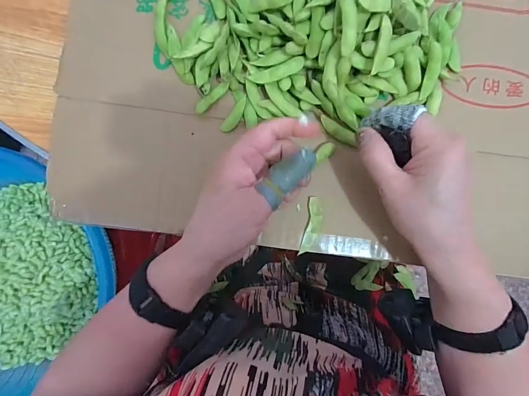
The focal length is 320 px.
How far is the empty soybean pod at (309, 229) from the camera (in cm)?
30.3
